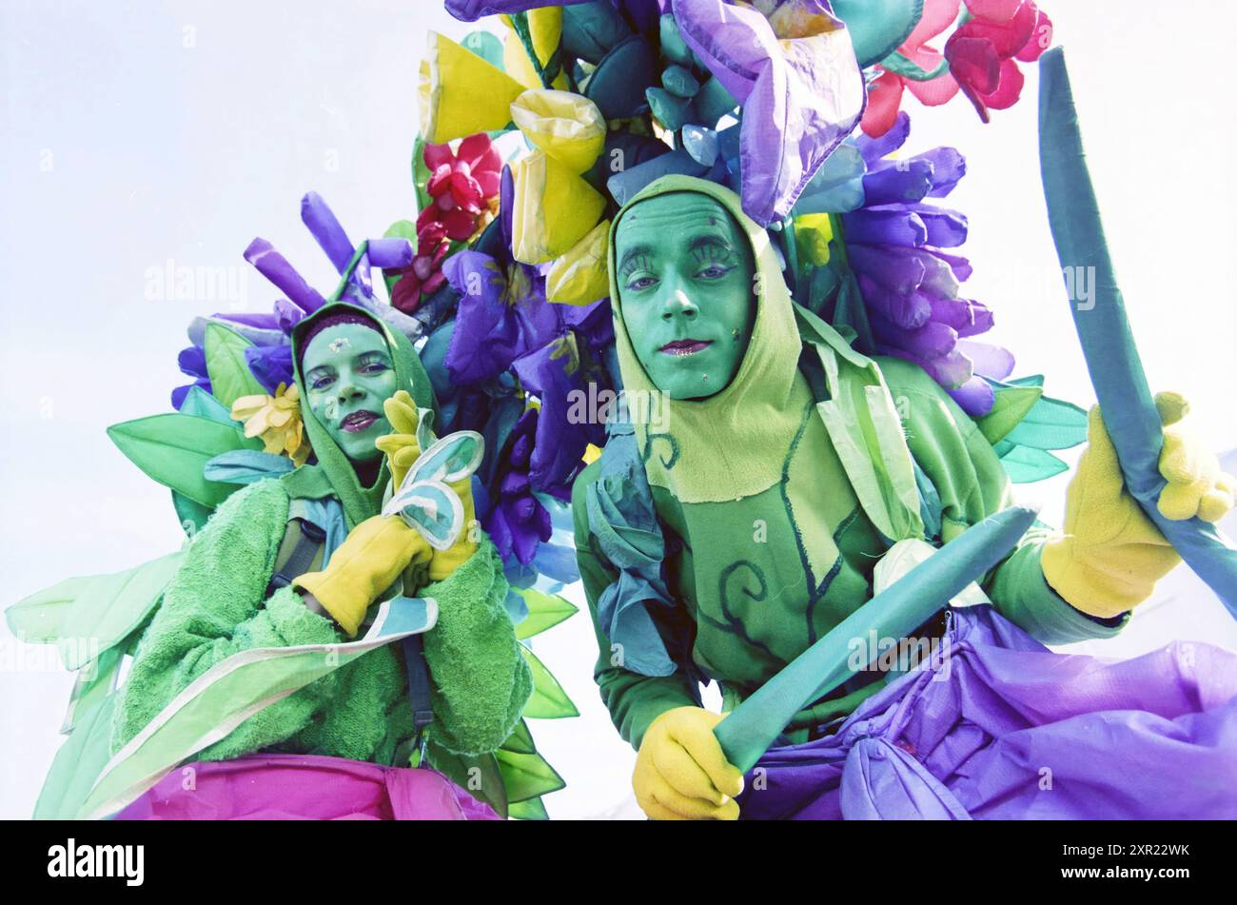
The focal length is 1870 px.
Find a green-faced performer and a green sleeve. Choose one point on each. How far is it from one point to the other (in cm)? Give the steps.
Green-faced performer: at (339, 578), depth ~ 279.6 cm
Green sleeve: at (980, 500), depth ~ 272.2 cm
Offset across the image ~ 95.2 cm
Depth offset = 279.6 - 272.2 = 7.4 cm
Distance = sqrt(offset across the image**2 + depth offset**2) = sqrt(95.2**2 + 7.4**2) = 95.5 cm
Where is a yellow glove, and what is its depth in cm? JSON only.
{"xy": [363, 569], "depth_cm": 280.6}
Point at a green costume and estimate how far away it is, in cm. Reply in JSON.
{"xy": [786, 508], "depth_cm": 267.1}
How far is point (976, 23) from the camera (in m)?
2.793
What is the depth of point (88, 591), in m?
3.102
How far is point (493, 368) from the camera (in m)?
3.129
